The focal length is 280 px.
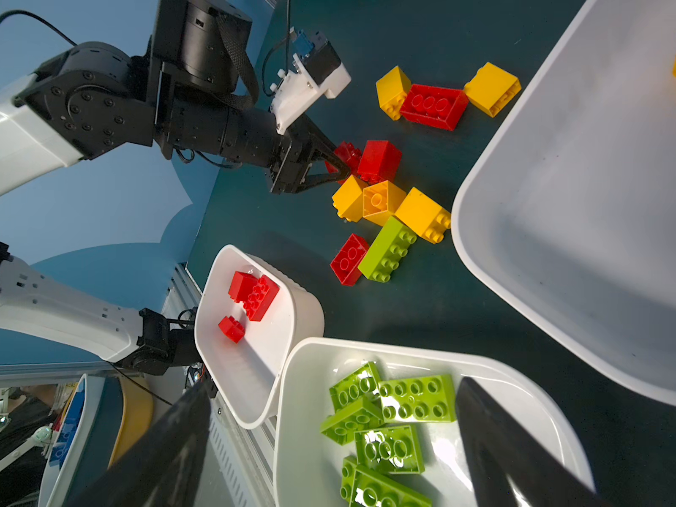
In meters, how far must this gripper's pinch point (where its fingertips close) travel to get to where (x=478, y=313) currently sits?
0.198

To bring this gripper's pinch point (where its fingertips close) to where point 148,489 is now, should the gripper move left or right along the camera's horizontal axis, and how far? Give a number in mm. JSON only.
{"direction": "left", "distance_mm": 39}

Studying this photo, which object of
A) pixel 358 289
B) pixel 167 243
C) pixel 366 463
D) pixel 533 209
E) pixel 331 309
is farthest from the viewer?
pixel 167 243

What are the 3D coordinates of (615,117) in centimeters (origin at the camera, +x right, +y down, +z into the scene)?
(20.1, -9.3, 20.8)

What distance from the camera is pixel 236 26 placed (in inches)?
8.35

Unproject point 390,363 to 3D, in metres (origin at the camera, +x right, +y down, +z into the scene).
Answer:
(0.052, 0.102, 0.295)

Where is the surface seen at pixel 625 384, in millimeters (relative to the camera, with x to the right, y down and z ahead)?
(134, 57, 143)

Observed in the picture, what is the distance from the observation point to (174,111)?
23.4 cm

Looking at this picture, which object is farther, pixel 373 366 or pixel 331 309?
pixel 331 309

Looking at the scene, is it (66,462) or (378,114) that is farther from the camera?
(66,462)

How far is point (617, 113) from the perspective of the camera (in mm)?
207

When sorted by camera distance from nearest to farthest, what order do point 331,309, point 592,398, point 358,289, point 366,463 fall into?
point 592,398, point 366,463, point 358,289, point 331,309

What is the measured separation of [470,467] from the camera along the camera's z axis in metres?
0.092

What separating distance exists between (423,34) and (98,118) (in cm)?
36.1

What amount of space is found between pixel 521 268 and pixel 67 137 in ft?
1.257

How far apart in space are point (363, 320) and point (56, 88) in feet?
1.081

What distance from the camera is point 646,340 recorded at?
18.3 centimetres

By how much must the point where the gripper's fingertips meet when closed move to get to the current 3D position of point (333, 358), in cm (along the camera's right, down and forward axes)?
(0.0, 6.3, 22.2)

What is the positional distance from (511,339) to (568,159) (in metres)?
0.138

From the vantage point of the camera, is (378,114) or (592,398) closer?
(592,398)

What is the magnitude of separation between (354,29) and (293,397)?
0.503m

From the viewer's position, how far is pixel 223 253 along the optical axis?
0.463 m

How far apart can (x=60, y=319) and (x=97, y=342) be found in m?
0.061

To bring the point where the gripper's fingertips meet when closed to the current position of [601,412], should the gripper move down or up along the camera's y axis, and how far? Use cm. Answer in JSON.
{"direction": "down", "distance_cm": 5.0}

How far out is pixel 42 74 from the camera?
20.5 cm

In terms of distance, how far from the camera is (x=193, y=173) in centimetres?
71.8

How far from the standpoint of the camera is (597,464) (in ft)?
0.630
